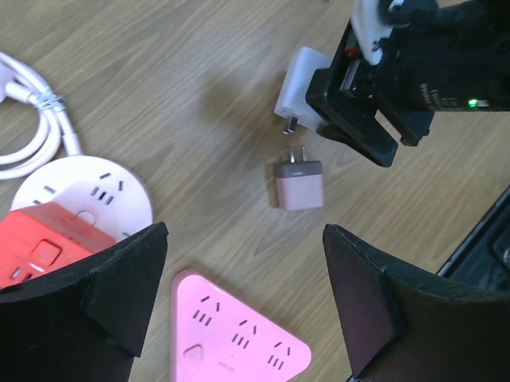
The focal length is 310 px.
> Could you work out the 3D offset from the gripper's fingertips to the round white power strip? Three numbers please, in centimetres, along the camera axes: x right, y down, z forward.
(-12.5, -1.9, 9.0)
